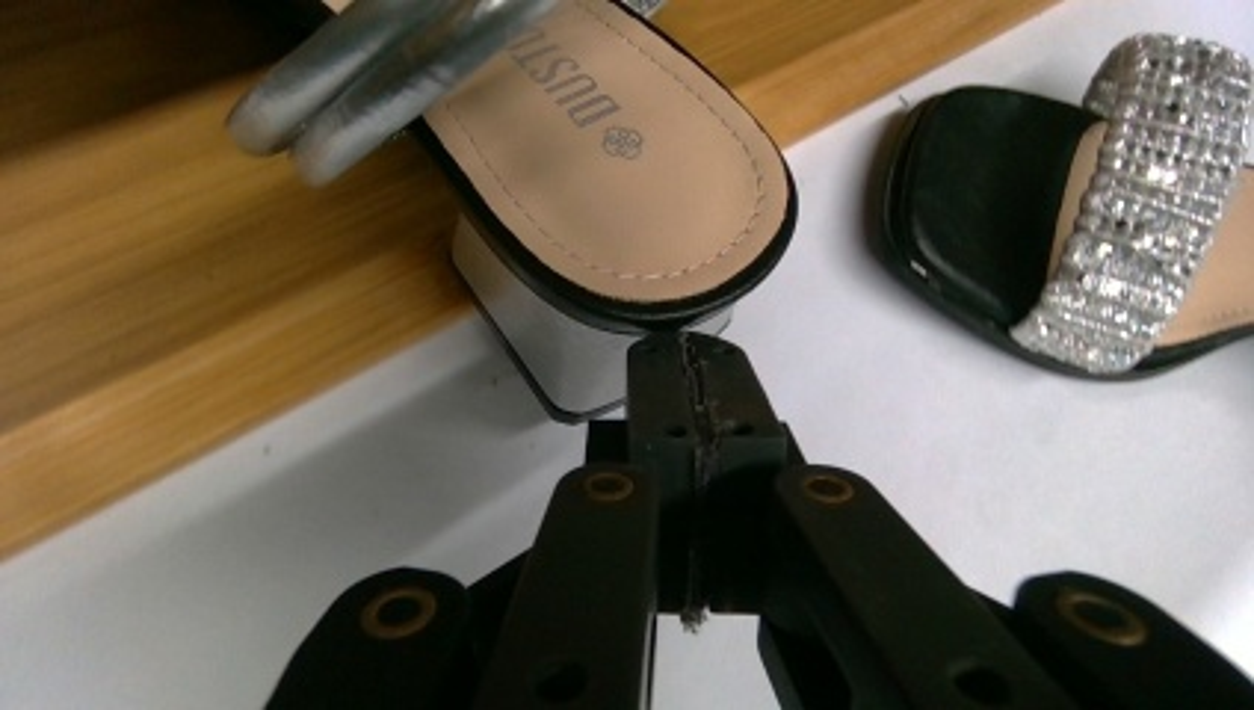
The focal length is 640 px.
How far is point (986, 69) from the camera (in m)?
0.218
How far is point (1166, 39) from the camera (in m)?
0.171
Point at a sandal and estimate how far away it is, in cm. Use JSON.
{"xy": [610, 164], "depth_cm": 11.3}
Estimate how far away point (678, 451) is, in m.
0.081
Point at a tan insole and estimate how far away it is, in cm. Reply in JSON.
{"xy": [1217, 309], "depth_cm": 18.2}
